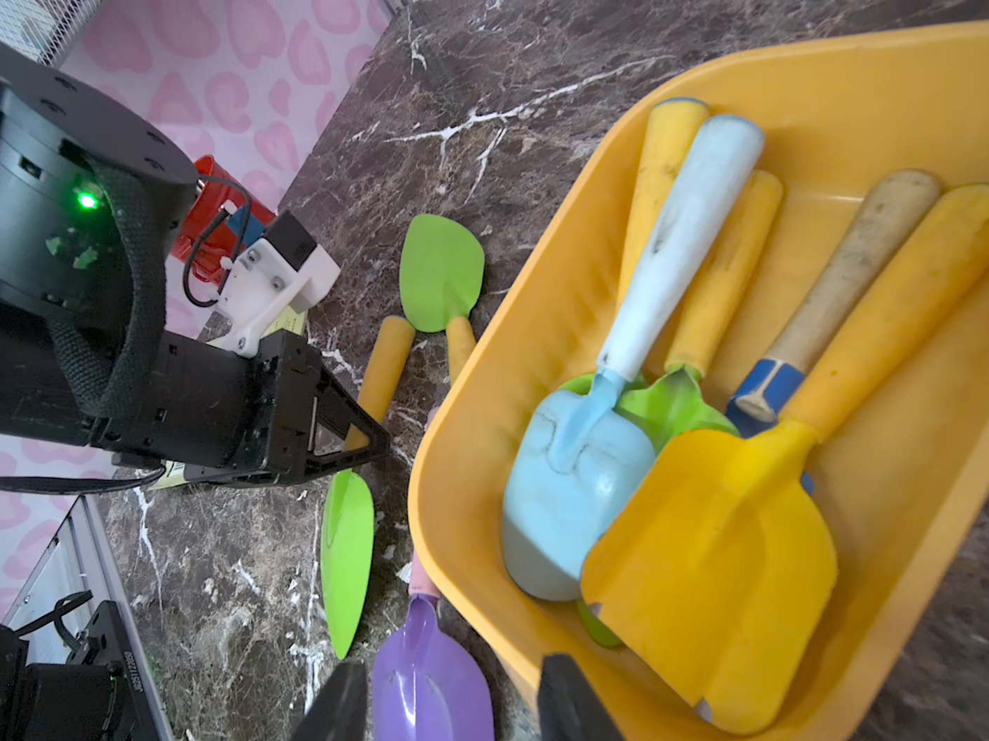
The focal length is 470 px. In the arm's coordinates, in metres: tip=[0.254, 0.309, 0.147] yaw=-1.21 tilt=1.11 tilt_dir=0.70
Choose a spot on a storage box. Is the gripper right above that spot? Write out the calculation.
Storage box: pixel (953, 508)
Spot straight below the gripper: (628, 710)
Gap right in the image: about 0.103 m
Gap up in the image: about 0.038 m
Image right, in the arm's axes = (cos(yaw), sin(yaw)) = (cos(-1.21), sin(-1.21)) = (0.353, -0.936)
Image up, in the arm's axes = (-sin(yaw), cos(yaw)) = (0.936, 0.353)
Move = gap right * image right + gap up * image up = 0.103 * (0.353, -0.936) + 0.038 * (0.936, 0.353) = (0.072, -0.083) m
Goal = tip + move = (0.254, 0.309) + (0.072, -0.083) = (0.326, 0.226) m
Distance to move = sqrt(0.072^2 + (-0.083)^2) = 0.110 m
Lined up (within 0.02 m)? 0.110 >= 0.02, so no
